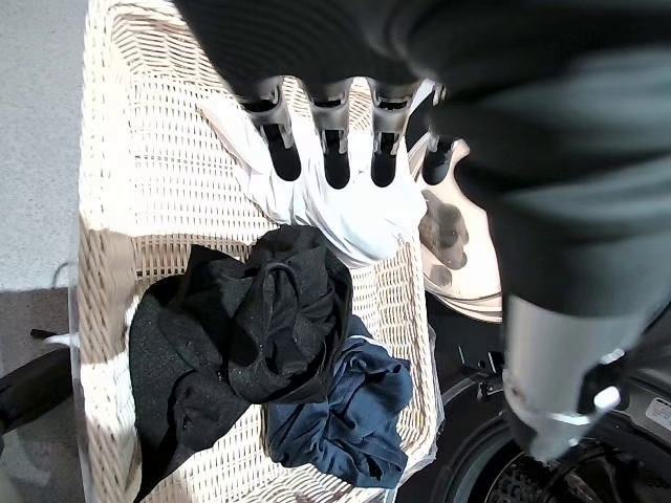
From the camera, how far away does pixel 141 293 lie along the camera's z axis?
293 mm

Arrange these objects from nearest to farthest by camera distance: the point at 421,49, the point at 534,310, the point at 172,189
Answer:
the point at 421,49
the point at 534,310
the point at 172,189

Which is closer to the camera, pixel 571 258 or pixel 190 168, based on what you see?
pixel 571 258

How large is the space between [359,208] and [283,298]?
0.151 m

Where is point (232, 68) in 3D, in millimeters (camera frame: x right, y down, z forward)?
(-28, -50, 83)

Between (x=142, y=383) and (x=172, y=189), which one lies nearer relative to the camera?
(x=142, y=383)

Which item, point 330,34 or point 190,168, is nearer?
point 330,34

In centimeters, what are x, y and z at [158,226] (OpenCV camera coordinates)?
(-17.1, -4.0, 30.8)

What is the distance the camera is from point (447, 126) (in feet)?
0.205

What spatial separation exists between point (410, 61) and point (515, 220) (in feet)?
0.116

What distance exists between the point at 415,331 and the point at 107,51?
1.367ft

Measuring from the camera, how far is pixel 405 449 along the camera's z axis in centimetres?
41.9

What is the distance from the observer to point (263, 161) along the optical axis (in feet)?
1.168

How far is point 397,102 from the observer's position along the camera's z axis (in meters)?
0.121

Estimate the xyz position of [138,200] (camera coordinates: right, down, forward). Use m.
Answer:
(-0.184, -0.062, 0.299)

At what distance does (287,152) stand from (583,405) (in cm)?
14.3

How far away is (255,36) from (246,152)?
299 millimetres

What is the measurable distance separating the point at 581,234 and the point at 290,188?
336 millimetres

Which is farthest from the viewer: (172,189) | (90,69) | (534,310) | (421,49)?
(172,189)

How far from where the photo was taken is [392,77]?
0.262 feet

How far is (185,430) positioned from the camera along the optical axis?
25.0cm

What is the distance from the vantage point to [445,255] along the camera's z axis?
487 millimetres

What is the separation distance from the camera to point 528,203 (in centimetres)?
6.0
